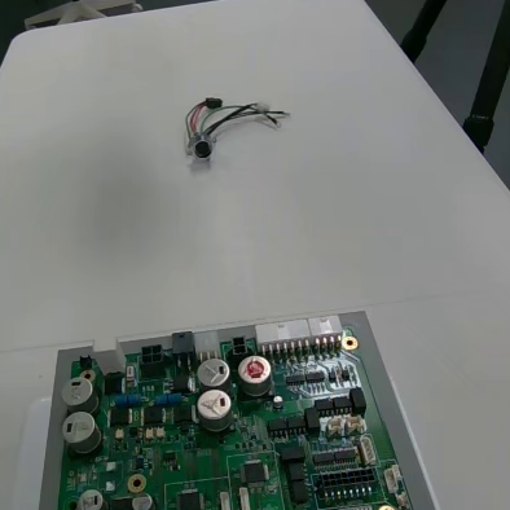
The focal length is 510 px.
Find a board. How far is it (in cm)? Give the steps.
Location: (313, 478)
Endpoints: (60, 483), (392, 445)
Apparent size = √((392 - 60)² + (483 - 445)²) = 334 px
Real size ≈ 17.2 cm
Depth = focal length · real size / apparent size = 510 · 17.2 / 334 = 26.3 cm
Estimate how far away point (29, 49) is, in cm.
101.8
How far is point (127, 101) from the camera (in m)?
0.826
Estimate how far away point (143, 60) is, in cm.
92.3
